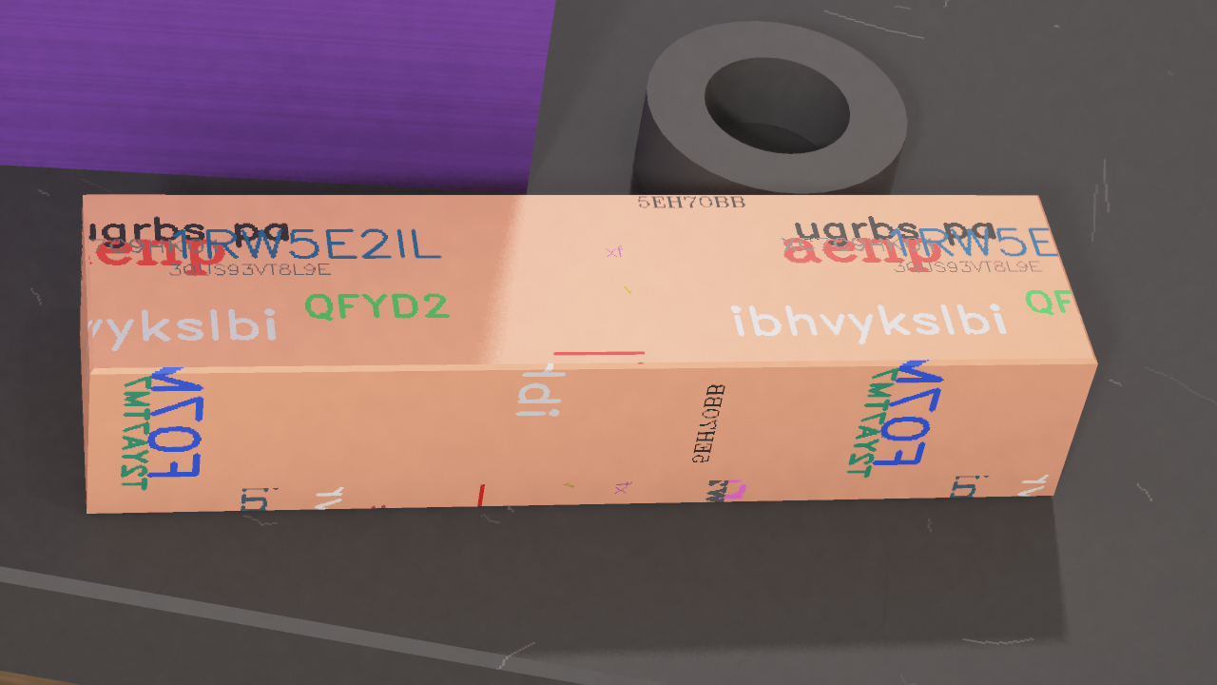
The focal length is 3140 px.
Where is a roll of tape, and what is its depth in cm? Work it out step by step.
Location: (773, 92)
Opposite edges: (643, 107), (904, 107)
Apparent span = 904 - 643 = 261 px
True span ≈ 5.8 cm
Distance from the camera = focal length · true span / apparent span = 3140 · 5.8 / 261 = 69.8 cm
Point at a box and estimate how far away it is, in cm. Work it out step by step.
Location: (571, 350)
Opposite edges: (81, 354), (1093, 354)
Apparent span = 1093 - 81 = 1012 px
True span ≈ 19.3 cm
Distance from the camera = focal length · true span / apparent span = 3140 · 19.3 / 1012 = 59.9 cm
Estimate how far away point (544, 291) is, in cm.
60.0
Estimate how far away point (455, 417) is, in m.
0.592
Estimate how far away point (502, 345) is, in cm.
58.8
